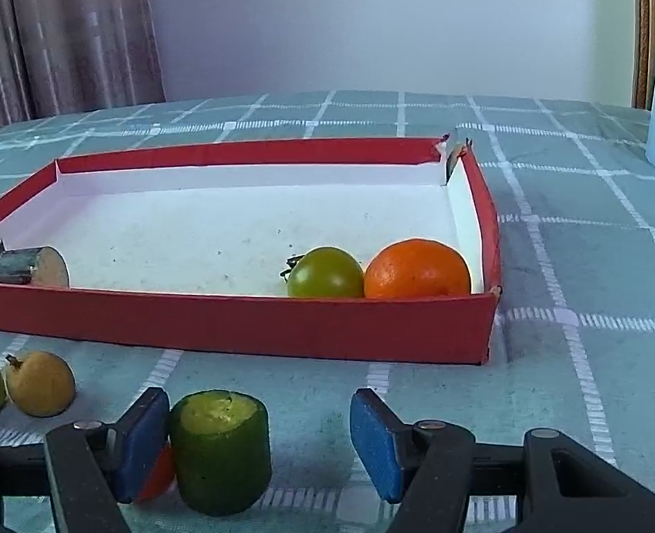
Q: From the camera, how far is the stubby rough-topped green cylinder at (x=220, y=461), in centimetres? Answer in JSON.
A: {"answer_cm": 14.1}
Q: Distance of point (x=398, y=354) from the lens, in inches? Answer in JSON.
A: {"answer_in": 8.3}
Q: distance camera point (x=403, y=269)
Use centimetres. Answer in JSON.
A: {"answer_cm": 20.6}
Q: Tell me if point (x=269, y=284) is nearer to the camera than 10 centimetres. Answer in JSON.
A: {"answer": false}
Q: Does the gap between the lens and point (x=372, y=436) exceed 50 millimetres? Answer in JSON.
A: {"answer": true}
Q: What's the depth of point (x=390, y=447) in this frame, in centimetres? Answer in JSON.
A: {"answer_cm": 9.6}
